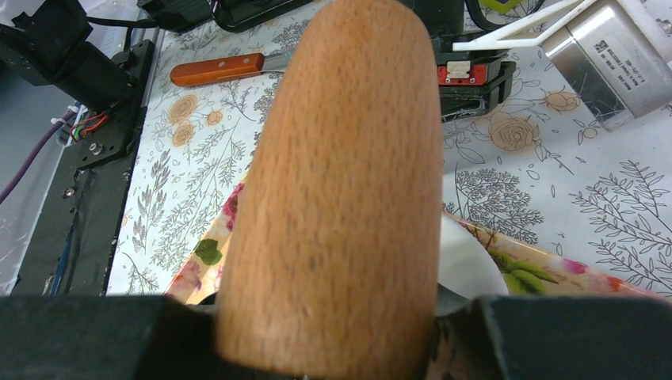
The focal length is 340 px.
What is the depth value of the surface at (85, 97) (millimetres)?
386 millimetres, roughly.
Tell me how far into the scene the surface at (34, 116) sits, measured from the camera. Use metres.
About 0.497 metres from the camera.
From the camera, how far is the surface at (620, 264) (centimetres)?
I'd estimate 17.6 centimetres.
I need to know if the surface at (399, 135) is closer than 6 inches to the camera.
yes
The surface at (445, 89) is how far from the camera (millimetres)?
Around 150 millimetres.
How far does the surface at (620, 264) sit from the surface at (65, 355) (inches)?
About 8.9 inches, straight-line.
